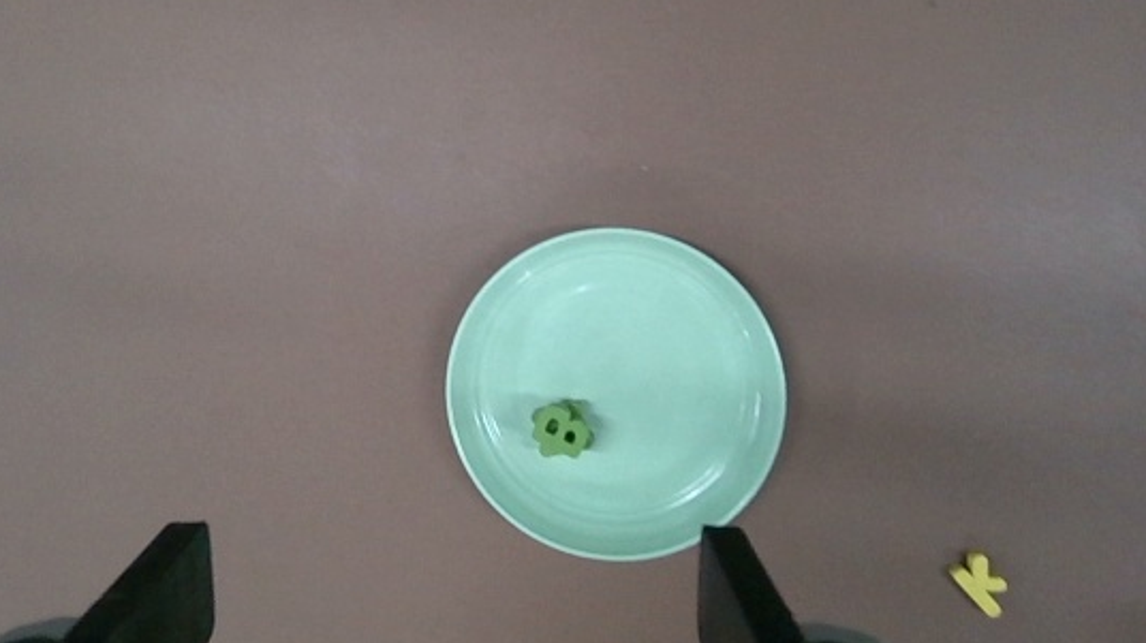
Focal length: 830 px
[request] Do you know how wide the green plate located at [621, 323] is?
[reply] 199 millimeters
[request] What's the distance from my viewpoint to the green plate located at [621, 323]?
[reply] 508 millimeters
